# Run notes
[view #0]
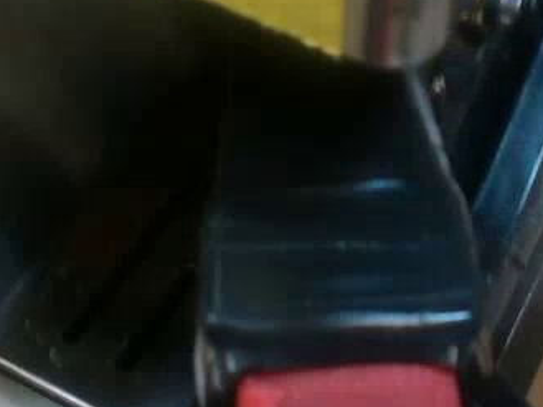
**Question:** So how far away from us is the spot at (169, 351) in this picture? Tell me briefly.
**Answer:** That's 24.9 centimetres.

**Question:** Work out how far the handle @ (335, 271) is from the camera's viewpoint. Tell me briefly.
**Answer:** Depth: 9.5 centimetres.

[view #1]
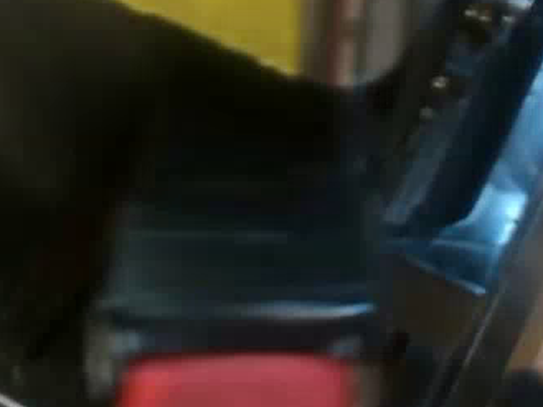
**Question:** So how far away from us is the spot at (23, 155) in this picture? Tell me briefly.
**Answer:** I'd say 24.9 centimetres.

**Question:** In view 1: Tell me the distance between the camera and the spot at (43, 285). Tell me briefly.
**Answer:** 26.4 centimetres, roughly.

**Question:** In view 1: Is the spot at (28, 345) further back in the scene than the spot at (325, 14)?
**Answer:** Yes

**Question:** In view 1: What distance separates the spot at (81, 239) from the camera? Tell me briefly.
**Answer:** The camera is 27.3 centimetres from the spot at (81, 239).

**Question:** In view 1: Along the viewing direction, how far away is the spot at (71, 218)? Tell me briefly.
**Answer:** I'd say 27.7 centimetres.

